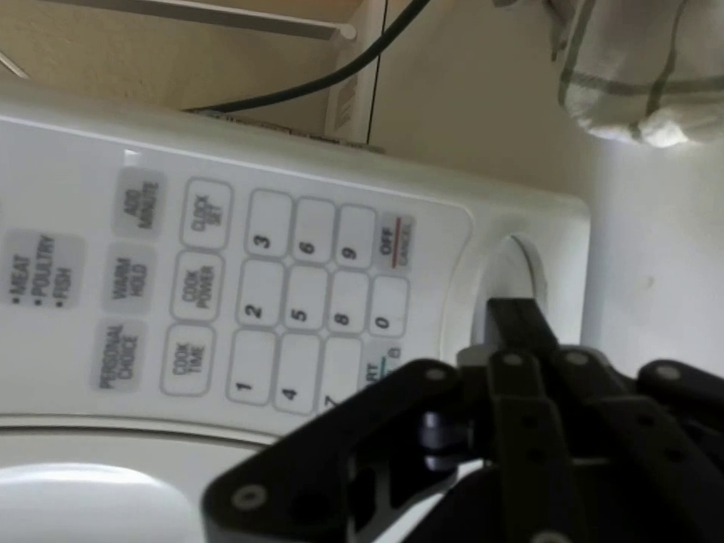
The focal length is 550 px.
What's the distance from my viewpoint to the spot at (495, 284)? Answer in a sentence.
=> In camera coordinates, the spot at (495, 284) has a depth of 174 millimetres.
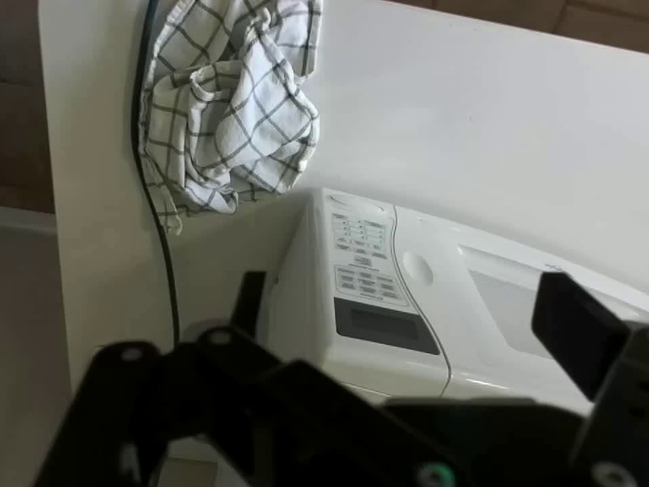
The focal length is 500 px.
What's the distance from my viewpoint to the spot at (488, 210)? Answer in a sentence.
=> In camera coordinates, the spot at (488, 210) has a depth of 656 millimetres.
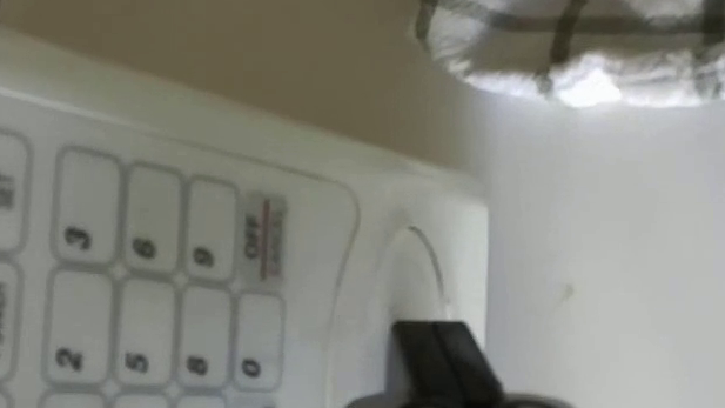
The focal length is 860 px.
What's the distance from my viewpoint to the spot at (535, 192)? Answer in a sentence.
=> In camera coordinates, the spot at (535, 192) has a depth of 229 millimetres.
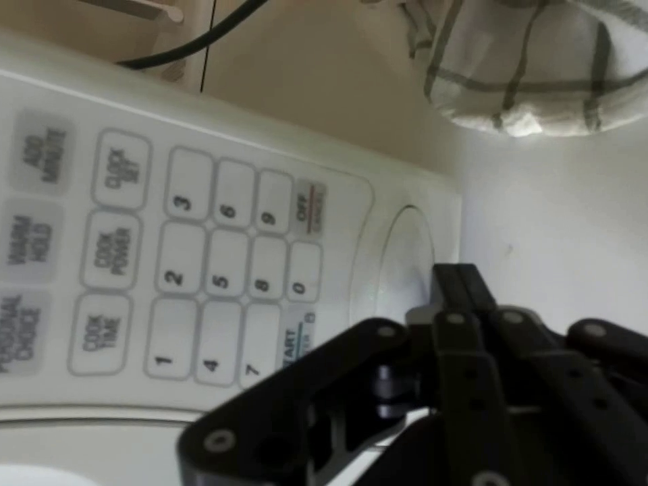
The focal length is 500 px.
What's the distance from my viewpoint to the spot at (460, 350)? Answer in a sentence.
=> In camera coordinates, the spot at (460, 350) has a depth of 105 millimetres.
